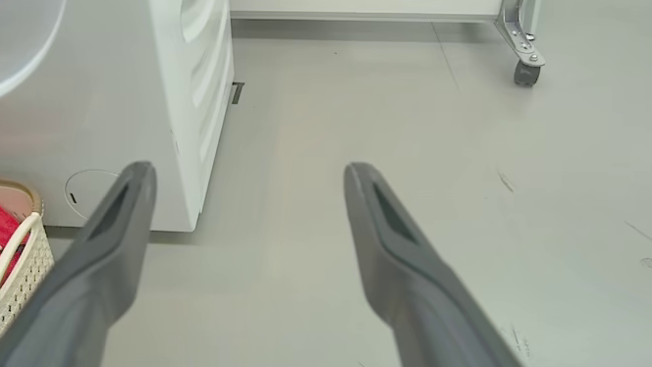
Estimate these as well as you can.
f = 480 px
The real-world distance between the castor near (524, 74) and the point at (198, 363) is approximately 0.793 m.
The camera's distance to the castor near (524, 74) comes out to 0.975 m.
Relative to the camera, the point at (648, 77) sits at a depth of 1.037 m.
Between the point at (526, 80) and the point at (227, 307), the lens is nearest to the point at (227, 307).
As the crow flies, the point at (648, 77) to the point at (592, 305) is 0.634 m.
